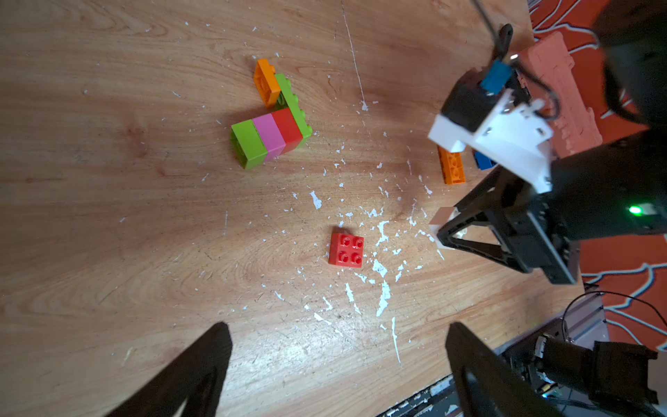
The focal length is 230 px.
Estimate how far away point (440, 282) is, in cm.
32.9
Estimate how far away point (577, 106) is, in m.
0.506
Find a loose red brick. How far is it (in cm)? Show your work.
Location: (345, 250)
Edge pixels: (330, 248), (363, 252)
Apparent span = sqrt((363 - 330)**2 + (252 - 248)**2) = 33 px
Physical span ~ 3.7 cm
Depth = focal length * physical span / apparent span = 230 * 3.7 / 33 = 25.8 cm
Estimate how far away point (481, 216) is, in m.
0.208
